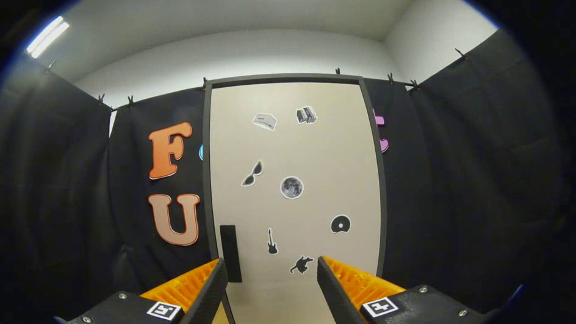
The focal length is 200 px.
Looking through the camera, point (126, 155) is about 2.8 feet away.
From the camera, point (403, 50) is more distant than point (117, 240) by 2.3 feet.
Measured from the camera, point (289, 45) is 4.8 feet away.
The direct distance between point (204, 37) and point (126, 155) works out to 4.7 feet.
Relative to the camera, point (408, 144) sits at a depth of 3.4 feet.
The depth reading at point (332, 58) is 4.9 feet.
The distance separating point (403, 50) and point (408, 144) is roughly 4.1 feet.
